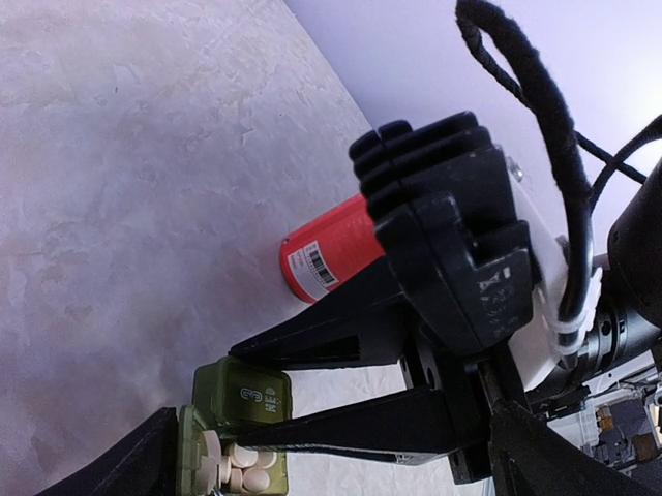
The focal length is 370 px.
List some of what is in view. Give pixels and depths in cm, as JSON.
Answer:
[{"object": "orange bottle", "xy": [331, 253], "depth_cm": 20.7}]

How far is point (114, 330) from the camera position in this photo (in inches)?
4.95

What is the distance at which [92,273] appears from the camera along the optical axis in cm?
12.7

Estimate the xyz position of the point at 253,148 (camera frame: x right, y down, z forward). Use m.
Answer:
(-0.058, -0.074, 0.259)

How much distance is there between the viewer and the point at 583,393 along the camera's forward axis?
37.7 centimetres

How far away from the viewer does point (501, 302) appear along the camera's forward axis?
0.06 meters

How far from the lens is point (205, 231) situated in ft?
0.62

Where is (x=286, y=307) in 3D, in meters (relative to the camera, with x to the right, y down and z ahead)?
(-0.028, 0.035, 0.216)

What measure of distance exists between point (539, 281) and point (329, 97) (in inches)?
16.98

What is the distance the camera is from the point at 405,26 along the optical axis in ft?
1.69

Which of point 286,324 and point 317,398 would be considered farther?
point 317,398

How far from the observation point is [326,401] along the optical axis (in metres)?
0.21

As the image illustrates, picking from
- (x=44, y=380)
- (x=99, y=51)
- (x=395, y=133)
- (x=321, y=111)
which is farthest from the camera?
(x=321, y=111)

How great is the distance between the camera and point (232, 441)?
0.12 m

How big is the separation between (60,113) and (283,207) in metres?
0.16

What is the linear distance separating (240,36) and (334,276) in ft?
0.89

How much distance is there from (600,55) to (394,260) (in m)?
0.64

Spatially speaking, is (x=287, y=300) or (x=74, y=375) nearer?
(x=74, y=375)
